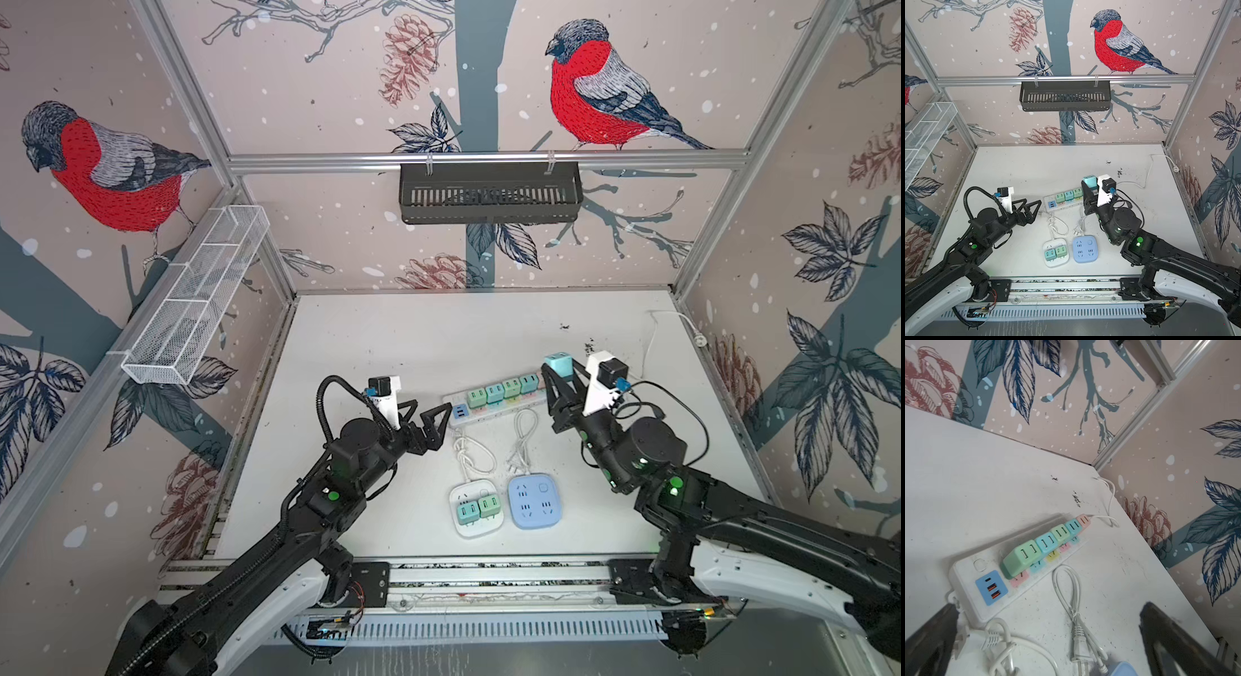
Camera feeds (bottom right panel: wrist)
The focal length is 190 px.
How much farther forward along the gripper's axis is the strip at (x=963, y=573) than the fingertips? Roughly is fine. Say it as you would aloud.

Twelve centimetres.

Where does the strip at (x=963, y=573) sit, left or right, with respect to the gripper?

Left.

